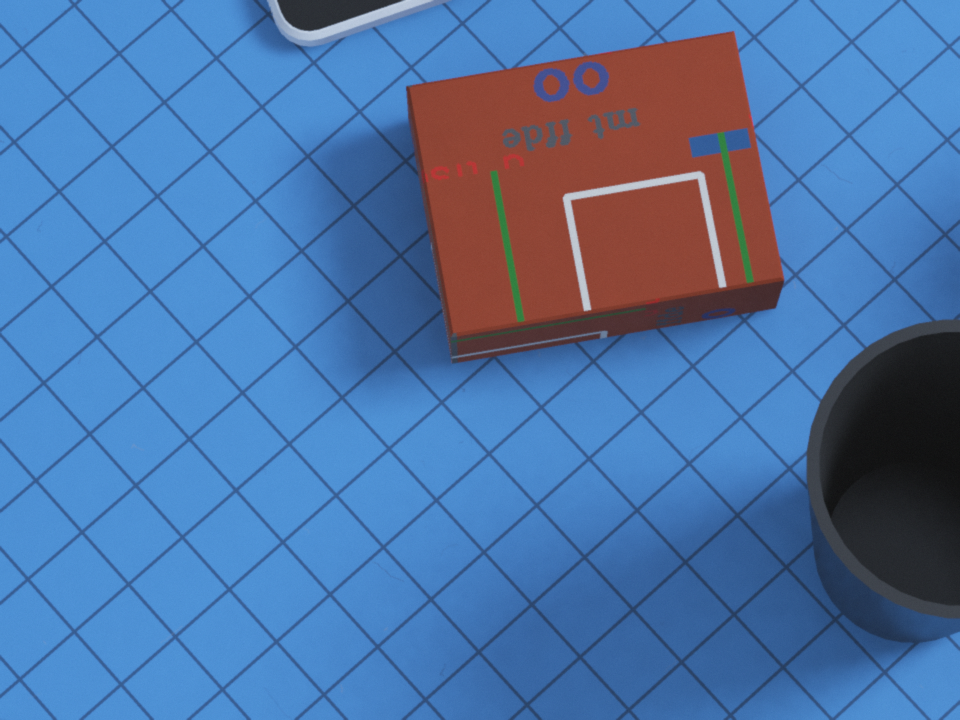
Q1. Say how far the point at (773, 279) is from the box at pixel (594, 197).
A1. Looks like 5.0 cm.

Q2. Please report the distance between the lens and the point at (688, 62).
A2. Its depth is about 93.3 cm.

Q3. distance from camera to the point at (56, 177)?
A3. The point at (56, 177) sits about 95.8 cm away.

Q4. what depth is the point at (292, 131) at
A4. Maybe 96.1 cm.

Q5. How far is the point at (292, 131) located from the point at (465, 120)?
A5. Close to 5.5 cm.

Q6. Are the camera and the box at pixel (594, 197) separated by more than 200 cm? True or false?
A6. false

